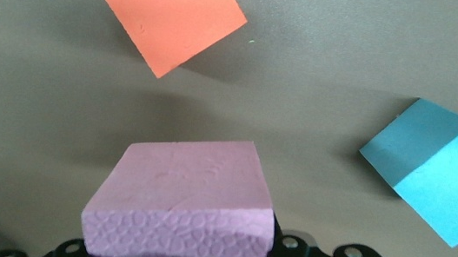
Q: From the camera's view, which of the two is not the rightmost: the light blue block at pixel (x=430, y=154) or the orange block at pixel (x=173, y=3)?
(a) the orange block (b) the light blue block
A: a
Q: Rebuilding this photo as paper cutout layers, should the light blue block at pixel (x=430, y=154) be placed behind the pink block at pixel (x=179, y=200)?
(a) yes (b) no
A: a
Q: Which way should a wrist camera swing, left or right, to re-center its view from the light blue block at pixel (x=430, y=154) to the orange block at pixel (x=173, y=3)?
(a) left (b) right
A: a
